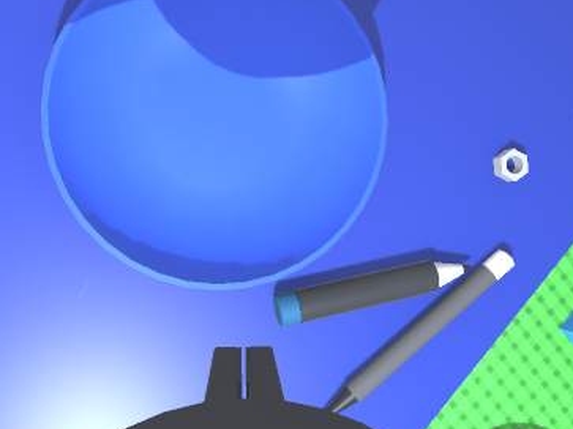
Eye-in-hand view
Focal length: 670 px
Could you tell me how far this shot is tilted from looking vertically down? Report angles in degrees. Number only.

13

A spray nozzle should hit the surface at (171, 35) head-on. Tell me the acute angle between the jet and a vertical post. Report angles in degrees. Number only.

27

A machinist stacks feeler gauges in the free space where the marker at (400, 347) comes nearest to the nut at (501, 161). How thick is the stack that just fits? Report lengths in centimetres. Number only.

4.0

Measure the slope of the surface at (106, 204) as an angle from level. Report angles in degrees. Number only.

46

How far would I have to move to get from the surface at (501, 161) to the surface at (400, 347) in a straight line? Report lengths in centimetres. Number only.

11.9

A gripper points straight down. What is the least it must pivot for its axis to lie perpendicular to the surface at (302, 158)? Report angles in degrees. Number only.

27

